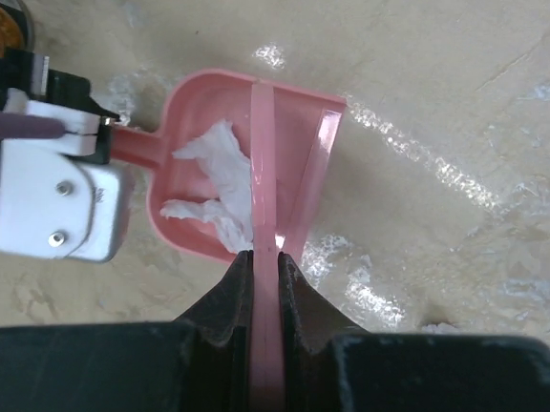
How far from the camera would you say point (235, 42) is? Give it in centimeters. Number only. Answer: 28
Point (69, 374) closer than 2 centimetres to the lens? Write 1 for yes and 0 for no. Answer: 0
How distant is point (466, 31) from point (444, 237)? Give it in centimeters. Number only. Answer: 14
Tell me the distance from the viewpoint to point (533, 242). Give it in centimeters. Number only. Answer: 26
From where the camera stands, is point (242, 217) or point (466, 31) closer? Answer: point (466, 31)
